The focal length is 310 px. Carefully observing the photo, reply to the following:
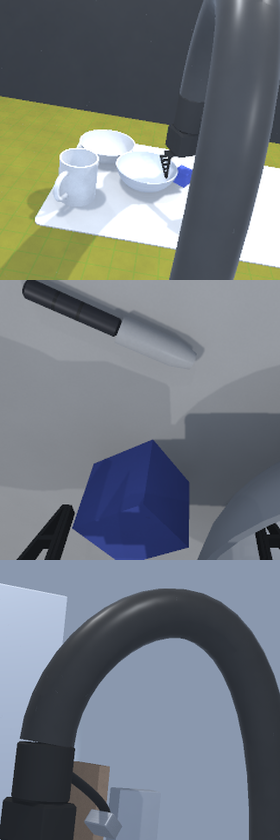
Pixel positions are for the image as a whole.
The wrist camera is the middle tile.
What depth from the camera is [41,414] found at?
0.139 meters

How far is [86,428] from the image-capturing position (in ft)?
0.463

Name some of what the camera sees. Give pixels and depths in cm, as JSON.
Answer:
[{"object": "block", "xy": [136, 506], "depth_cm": 11.6}, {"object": "plug", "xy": [113, 326], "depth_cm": 10.0}]

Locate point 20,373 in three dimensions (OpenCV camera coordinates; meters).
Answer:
(-0.045, -0.018, 0.127)

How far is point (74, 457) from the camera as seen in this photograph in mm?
154

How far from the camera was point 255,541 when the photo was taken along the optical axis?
164mm

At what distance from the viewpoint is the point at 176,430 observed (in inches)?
5.32

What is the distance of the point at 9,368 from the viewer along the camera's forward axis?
12.6cm

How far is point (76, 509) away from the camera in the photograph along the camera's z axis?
182 mm

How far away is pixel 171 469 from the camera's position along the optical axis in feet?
0.474

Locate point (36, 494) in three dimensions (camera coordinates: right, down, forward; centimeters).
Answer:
(-5.4, 4.0, 17.7)
